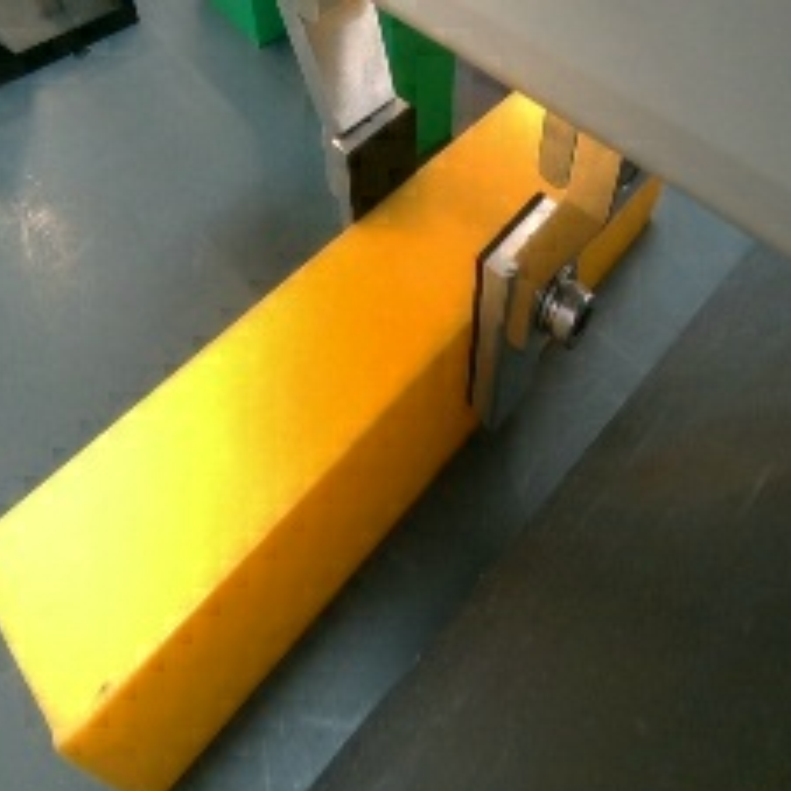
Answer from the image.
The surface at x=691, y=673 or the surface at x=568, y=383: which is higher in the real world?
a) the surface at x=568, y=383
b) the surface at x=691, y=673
b
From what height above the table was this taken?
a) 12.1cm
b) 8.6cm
a
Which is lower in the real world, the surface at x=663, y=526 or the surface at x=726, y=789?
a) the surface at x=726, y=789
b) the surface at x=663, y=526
b
